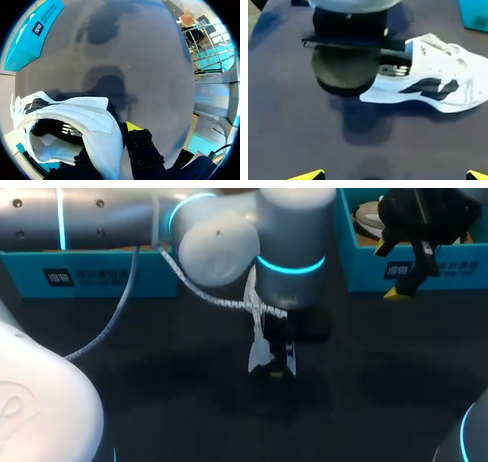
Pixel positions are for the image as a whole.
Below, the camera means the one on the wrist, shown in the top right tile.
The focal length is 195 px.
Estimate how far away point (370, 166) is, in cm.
37.5
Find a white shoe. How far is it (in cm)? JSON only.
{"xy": [444, 80], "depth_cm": 30.4}
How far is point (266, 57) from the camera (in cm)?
42.6
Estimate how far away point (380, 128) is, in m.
0.402
